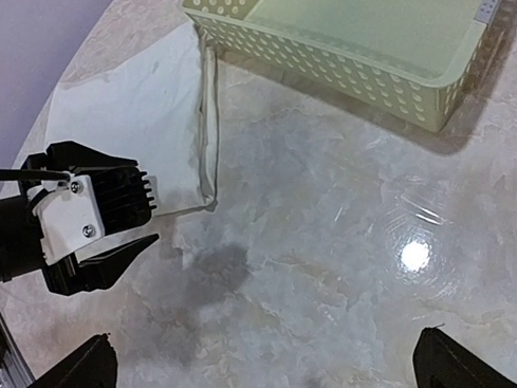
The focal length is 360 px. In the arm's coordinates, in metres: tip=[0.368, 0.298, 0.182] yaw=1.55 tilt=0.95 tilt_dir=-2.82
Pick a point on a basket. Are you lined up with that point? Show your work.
Basket: at (379, 10)
Going straight down, the gripper lands at: (370, 335)
Error right in the image ≈ 0.058 m
Error up in the image ≈ 0.296 m
Image right, in the arm's axes = (cos(yaw), sin(yaw)) = (cos(1.55), sin(1.55)) = (0.021, 1.000)
Image up, in the arm's axes = (-sin(yaw), cos(yaw)) = (-1.000, 0.021)
Move = error right × image right + error up × image up = 0.058 × (0.021, 1.000) + 0.296 × (-1.000, 0.021) = (-0.295, 0.064) m
Goal = tip + move = (0.368, 0.298) + (-0.295, 0.064) = (0.073, 0.362) m
Distance to move = √((-0.295)² + 0.064²) = 0.302 m
Lined up (within 0.02 m)? 0.302 ≥ 0.02, so no
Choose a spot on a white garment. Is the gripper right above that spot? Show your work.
White garment: at (148, 111)
Going straight down, the gripper lands at: (370, 335)
Error right in the image ≈ -0.207 m
Error up in the image ≈ 0.239 m
Image right, in the arm's axes = (cos(yaw), sin(yaw)) = (cos(1.55), sin(1.55)) = (0.021, 1.000)
Image up, in the arm's axes = (-sin(yaw), cos(yaw)) = (-1.000, 0.021)
Move = error right × image right + error up × image up = -0.207 × (0.021, 1.000) + 0.239 × (-1.000, 0.021) = (-0.243, -0.202) m
Goal = tip + move = (0.368, 0.298) + (-0.243, -0.202) = (0.125, 0.096) m
Distance to move = √((-0.243)² + (-0.202)²) = 0.316 m
Lined up (within 0.02 m)? 0.316 ≥ 0.02, so no
